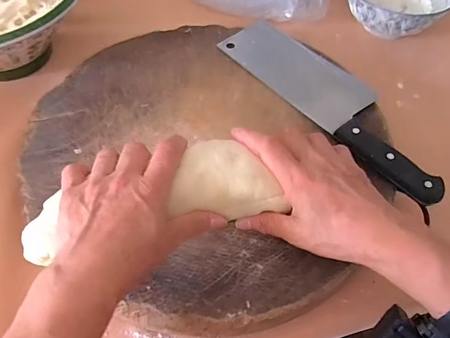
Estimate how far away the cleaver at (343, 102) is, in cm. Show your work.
Endpoints: (240, 31), (444, 195)
Actual span ≈ 27.6 cm
Span in the image = √((444 - 240)² + (195 - 31)²) = 262 px
Focal length ≈ 390 px
Depth = focal length · actual span / span in the image = 390 · 27.6 / 262 = 41.1 cm
